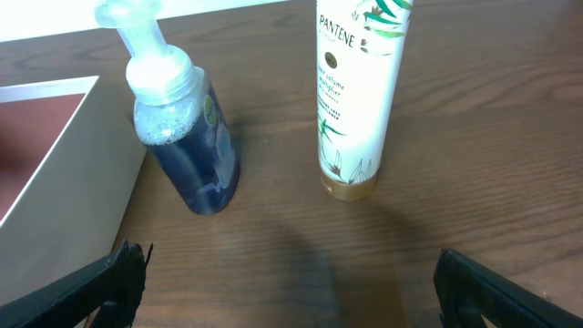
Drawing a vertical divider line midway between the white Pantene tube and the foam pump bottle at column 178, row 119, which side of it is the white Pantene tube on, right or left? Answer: right
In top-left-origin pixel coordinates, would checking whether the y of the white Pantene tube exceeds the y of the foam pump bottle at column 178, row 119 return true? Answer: no
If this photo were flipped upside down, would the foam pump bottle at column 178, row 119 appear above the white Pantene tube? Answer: yes
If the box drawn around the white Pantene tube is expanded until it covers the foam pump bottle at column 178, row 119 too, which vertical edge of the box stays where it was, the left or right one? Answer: right
